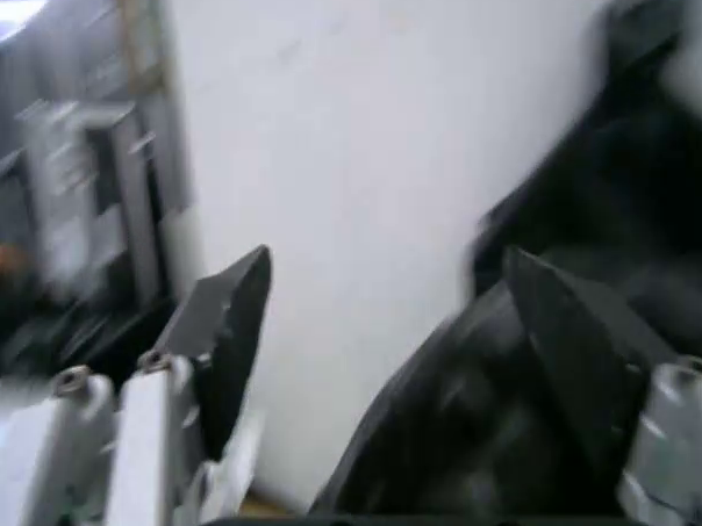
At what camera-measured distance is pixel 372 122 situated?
19.43 inches

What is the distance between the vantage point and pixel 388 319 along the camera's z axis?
52.9cm

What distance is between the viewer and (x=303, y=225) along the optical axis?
1.920 feet

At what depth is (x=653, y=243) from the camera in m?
0.32

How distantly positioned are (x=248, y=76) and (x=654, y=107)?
51.9cm

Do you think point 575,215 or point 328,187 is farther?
point 328,187

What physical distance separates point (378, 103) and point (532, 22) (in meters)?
0.18

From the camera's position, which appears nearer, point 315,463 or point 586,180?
point 586,180

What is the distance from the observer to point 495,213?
0.43 metres

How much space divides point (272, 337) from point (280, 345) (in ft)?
0.07

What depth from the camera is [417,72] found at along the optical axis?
45.0cm

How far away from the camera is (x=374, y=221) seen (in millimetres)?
516

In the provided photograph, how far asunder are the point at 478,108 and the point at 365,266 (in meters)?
0.21

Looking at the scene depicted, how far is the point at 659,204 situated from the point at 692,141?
4.2 centimetres

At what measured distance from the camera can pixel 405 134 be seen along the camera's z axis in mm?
472

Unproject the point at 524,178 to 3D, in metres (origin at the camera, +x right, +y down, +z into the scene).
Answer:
(0.187, -0.068, 0.409)

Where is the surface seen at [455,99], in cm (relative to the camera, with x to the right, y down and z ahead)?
(11.9, -14.0, 43.3)

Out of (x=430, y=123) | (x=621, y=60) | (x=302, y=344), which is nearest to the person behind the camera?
(x=621, y=60)

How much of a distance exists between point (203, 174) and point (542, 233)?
0.57 metres

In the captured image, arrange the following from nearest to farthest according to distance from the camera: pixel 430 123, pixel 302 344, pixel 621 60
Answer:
pixel 621 60 → pixel 430 123 → pixel 302 344

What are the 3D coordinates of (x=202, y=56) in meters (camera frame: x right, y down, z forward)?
(-0.256, -0.267, 0.646)

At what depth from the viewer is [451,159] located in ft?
1.47

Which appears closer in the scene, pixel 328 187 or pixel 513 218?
pixel 513 218
